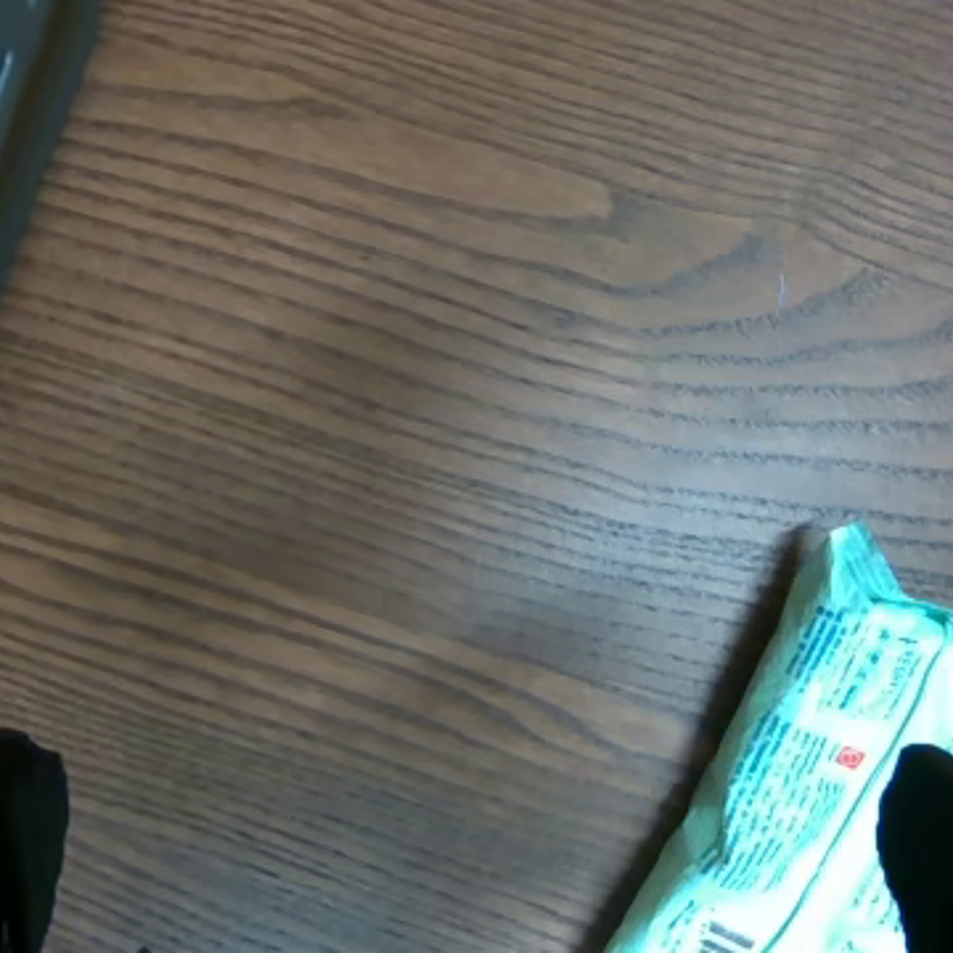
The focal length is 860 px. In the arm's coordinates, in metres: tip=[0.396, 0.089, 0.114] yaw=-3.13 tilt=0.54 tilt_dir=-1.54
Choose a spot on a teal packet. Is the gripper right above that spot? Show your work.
Teal packet: at (888, 673)
Where the gripper would land: (465, 655)
Gap right in the picture ~ 0.090 m
Gap up in the picture ~ 0.000 m
Picture right, in the arm's axes = (cos(yaw), sin(yaw)) = (cos(-3.13), sin(-3.13)) = (-1.000, -0.012)
Picture up, in the arm's axes = (-sin(yaw), cos(yaw)) = (0.012, -1.000)
Move = gap right * picture right + gap up * picture up = 0.090 * (-1.000, -0.012) + 0.000 * (0.012, -1.000) = (-0.090, -0.001) m
New position = tip + move = (0.396, 0.089) + (-0.090, -0.001) = (0.306, 0.088) m
Distance to move = sqrt((-0.090)**2 + (-0.001)**2) = 0.090 m
Lined up (within 0.02 m)? 0.090 >= 0.02, so no
